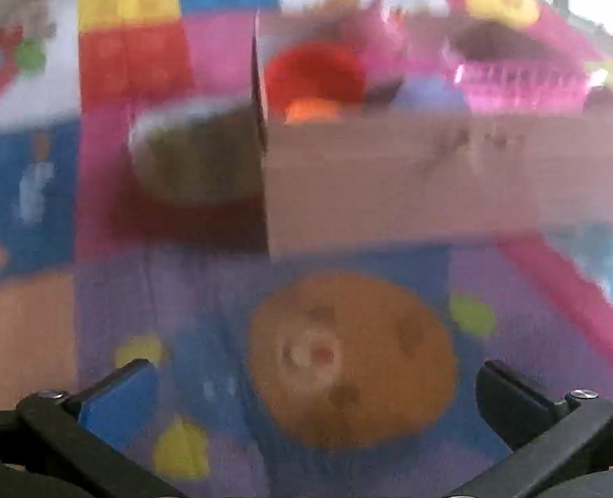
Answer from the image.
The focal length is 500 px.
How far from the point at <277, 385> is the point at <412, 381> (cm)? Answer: 4.9 cm or so.
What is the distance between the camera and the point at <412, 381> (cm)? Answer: About 17.4 cm.
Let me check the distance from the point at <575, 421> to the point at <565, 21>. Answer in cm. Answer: Roughly 64.6 cm in a straight line.
